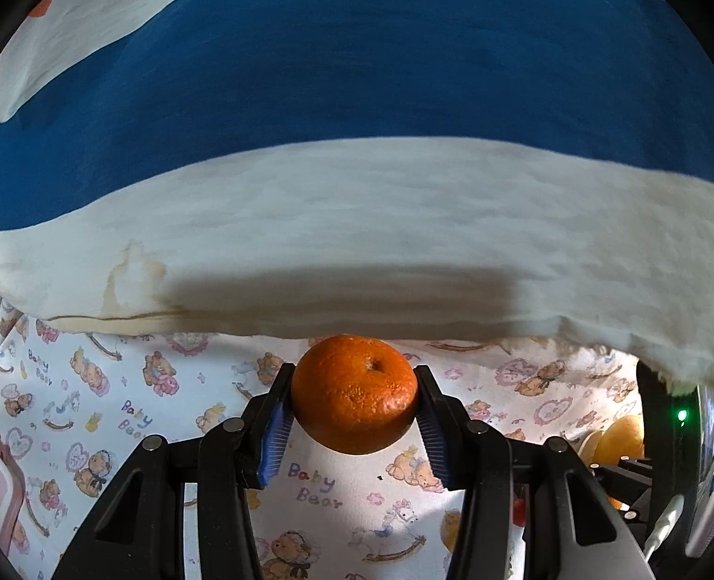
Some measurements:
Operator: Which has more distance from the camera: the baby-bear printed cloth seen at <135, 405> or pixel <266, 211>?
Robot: I think the baby-bear printed cloth seen at <135, 405>.
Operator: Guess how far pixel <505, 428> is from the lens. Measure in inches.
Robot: I'd say 6.7 in.
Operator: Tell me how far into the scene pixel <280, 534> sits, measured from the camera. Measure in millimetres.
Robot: I'd say 109 mm.
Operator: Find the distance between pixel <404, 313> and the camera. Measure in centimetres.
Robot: I'd estimate 6.4 cm.
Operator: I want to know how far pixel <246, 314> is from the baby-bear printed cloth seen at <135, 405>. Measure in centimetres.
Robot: Best guess: 17.1 cm.
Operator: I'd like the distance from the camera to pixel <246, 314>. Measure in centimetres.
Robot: Approximately 6.5 cm.
